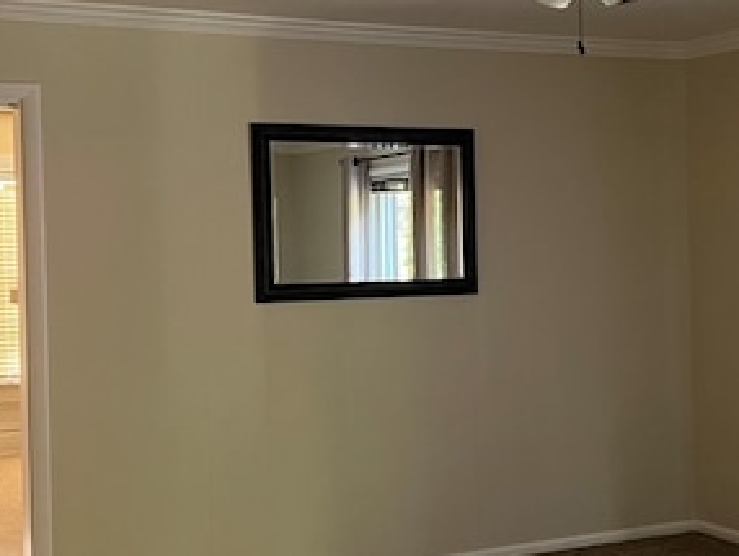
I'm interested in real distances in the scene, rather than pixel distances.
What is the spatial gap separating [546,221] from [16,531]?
2.95 meters

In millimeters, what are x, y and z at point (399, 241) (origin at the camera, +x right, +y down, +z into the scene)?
(123, -146, 5372)

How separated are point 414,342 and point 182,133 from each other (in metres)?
1.27

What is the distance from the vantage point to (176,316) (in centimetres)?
499

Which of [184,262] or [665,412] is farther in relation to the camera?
[665,412]

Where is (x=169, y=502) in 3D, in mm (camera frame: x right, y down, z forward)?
(-742, 837, 4994)

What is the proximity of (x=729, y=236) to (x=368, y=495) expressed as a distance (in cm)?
193

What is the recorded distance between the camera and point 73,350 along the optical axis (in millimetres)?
4826

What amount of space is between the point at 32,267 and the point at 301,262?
1020 millimetres

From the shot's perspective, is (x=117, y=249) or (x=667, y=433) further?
(x=667, y=433)

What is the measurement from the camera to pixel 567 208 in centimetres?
572

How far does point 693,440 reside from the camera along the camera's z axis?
19.7 ft

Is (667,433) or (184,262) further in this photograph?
(667,433)

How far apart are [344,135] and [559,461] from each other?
171cm

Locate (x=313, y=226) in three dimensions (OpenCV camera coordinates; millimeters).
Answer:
(-215, -202, 5226)

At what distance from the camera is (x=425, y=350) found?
17.9 feet

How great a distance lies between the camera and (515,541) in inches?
221

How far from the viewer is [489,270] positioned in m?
5.56

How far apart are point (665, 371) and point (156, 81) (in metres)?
2.62

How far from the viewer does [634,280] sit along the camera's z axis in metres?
5.86

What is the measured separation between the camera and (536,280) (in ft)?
18.6
